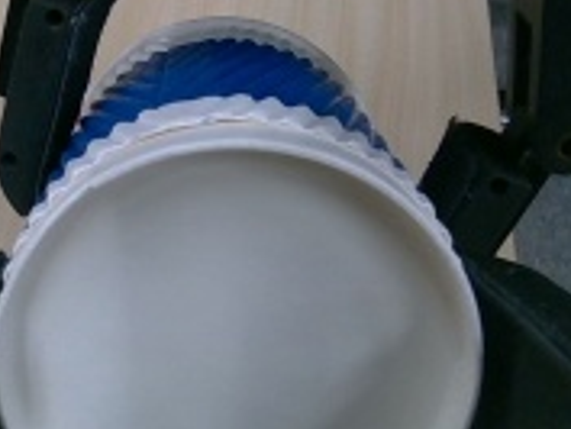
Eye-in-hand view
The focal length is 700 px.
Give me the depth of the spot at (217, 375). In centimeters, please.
8.5

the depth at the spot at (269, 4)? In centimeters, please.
36.8

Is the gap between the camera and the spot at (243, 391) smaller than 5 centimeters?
no

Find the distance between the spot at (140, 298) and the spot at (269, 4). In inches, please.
12.2

